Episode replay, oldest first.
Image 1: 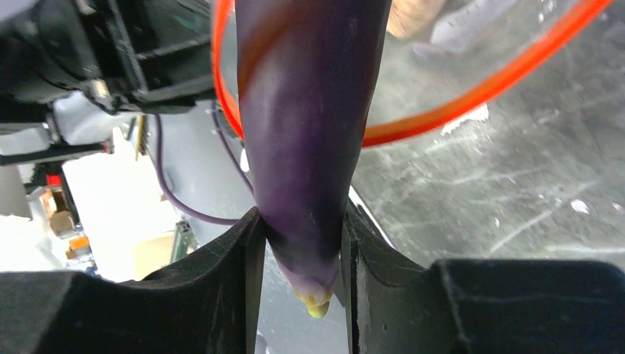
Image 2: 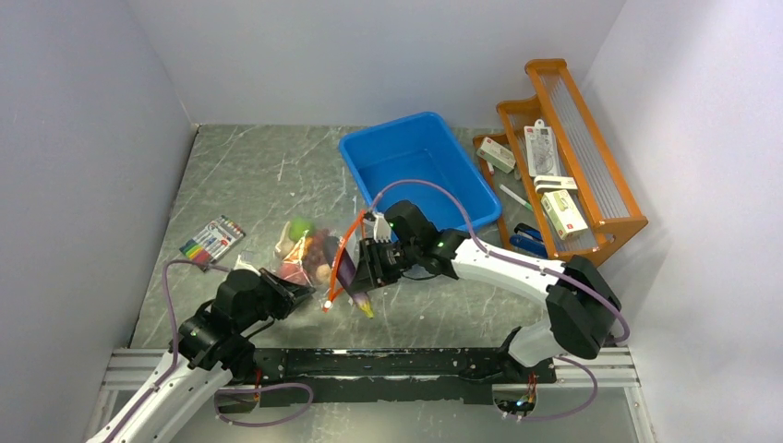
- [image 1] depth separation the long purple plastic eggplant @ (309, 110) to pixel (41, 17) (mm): 95
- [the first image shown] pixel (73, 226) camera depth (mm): 2359
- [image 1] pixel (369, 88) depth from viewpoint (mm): 100
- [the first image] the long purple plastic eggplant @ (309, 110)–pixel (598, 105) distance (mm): 159
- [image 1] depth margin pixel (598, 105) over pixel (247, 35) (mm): 69
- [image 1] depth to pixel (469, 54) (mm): 201
